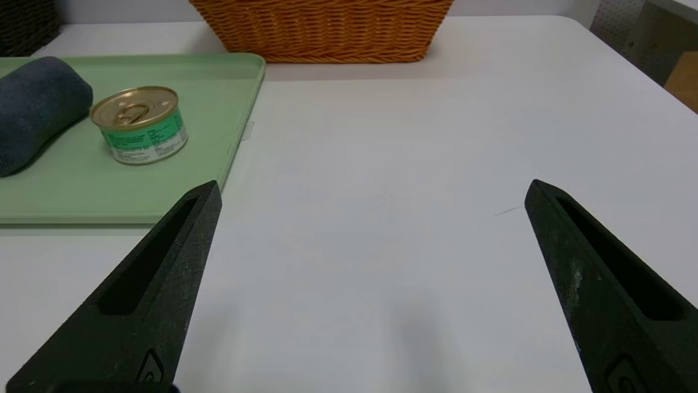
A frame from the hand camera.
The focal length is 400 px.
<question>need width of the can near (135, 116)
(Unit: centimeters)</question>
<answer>5.7 cm</answer>
